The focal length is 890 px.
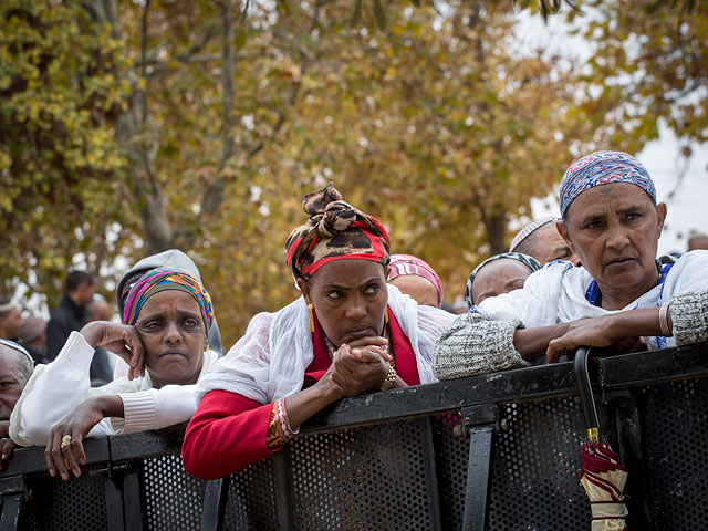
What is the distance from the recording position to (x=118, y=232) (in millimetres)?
16797

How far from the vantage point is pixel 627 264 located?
2.76 metres

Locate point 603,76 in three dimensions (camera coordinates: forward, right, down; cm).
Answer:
(1244, 350, -265)

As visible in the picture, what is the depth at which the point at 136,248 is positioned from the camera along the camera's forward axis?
57.4 ft

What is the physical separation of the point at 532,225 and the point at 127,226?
10305 mm

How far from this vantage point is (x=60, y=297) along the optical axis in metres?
14.8

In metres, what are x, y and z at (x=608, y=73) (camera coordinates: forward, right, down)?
(12.37, 3.56, -2.68)

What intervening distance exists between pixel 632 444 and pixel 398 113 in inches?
532

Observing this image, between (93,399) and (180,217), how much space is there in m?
10.5

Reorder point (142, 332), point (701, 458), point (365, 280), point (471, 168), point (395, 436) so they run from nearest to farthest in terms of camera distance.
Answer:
point (701, 458), point (395, 436), point (365, 280), point (142, 332), point (471, 168)

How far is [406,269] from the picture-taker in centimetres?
461

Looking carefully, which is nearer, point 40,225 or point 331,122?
point 40,225

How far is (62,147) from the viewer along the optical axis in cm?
1200

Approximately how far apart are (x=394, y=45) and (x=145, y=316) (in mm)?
9635

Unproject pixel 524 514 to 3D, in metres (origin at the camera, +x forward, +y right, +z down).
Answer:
(2.37, 0.46, 0.67)

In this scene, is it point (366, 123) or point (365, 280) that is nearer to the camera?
point (365, 280)

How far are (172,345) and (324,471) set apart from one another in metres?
1.44

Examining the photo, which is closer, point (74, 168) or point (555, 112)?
point (74, 168)

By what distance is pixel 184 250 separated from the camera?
40.4ft

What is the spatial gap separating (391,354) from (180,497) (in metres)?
0.87

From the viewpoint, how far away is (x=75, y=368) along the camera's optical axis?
3494 millimetres

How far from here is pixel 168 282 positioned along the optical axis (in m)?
4.09

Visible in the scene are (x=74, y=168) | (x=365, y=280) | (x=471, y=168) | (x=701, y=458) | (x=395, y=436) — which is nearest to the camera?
(x=701, y=458)
